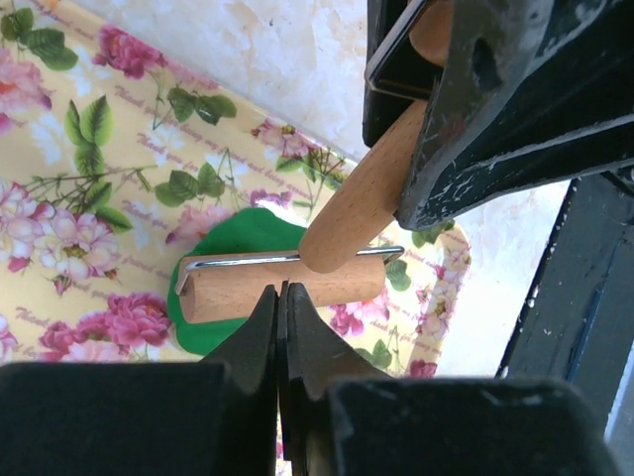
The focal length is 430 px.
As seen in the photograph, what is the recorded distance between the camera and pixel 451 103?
0.273 ft

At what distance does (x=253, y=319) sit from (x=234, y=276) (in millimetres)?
77

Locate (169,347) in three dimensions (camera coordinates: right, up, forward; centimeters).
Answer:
(-7.8, -5.8, 22.0)

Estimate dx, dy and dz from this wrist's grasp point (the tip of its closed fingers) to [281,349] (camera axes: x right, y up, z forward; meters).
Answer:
(0.003, -0.004, -0.058)

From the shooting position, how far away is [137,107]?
0.214 m

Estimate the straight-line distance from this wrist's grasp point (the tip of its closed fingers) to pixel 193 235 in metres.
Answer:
0.097

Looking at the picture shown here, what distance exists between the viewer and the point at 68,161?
20.1 centimetres

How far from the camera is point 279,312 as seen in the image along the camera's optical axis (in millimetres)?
119

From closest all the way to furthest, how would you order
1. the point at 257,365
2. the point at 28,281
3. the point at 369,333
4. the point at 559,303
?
the point at 257,365 < the point at 28,281 < the point at 369,333 < the point at 559,303

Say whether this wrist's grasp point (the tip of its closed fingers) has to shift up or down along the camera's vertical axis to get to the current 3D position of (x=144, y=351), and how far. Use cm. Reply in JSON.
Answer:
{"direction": "down", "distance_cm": 3.9}

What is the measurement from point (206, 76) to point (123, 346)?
0.144 meters

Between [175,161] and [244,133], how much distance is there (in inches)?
1.64

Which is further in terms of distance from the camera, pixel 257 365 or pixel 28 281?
pixel 28 281

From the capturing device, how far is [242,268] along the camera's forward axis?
0.614ft

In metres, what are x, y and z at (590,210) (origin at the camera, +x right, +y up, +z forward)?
(0.223, 0.022, 0.363)

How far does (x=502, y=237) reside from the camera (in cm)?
32.5

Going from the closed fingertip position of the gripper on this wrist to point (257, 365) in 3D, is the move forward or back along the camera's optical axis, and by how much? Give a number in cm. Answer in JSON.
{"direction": "back", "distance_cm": 6.8}

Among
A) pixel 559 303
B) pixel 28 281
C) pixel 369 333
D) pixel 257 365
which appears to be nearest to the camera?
pixel 257 365

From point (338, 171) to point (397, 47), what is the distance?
0.485 ft

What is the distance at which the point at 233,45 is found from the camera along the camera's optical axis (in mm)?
238

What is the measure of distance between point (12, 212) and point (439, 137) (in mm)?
196

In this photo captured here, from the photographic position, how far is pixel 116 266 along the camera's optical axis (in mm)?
209

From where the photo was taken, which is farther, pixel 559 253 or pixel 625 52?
pixel 559 253

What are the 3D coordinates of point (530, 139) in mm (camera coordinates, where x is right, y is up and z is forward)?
(47, 22, 98)

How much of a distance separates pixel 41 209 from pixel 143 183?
49mm

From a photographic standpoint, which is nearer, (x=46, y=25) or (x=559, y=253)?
(x=46, y=25)

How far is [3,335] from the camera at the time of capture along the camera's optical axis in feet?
0.624
